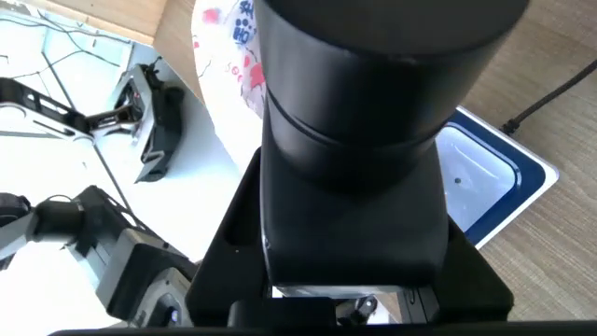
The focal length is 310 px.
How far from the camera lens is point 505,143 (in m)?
0.197

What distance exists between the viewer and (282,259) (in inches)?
2.60

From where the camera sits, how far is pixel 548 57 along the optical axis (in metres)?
0.237

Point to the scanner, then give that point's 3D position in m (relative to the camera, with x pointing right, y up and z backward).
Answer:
[480, 177], at (0.129, -0.008, -0.213)

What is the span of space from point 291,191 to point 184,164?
1.830m

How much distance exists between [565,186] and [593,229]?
0.115ft

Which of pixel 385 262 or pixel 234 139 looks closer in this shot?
pixel 385 262

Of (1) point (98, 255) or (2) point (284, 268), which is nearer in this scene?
(2) point (284, 268)

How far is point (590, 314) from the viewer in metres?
0.224

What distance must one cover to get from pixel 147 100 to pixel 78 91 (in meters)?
1.624

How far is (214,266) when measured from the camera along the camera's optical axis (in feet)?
0.250

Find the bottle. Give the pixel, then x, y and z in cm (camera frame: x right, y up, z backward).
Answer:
(350,148), at (0.9, 0.3, -5.4)

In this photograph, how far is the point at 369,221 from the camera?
68mm

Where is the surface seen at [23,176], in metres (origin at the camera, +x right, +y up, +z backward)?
(-2.214, -0.083, -2.392)

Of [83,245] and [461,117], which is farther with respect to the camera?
[83,245]

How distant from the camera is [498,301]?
0.069 meters

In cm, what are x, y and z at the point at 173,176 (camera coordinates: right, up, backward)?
(-77.3, -6.3, -185.2)

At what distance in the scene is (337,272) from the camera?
0.218ft

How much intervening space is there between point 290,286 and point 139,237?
0.557m
